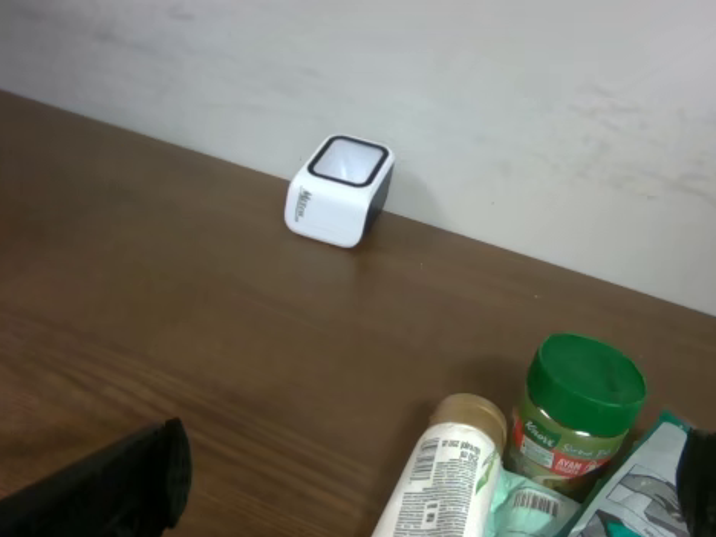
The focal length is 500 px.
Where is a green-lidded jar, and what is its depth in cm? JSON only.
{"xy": [574, 413], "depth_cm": 26.9}
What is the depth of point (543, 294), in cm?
55.0
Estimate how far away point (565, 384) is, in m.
0.27
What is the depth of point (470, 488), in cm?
24.3
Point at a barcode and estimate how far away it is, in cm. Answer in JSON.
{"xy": [429, 449], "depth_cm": 26.9}
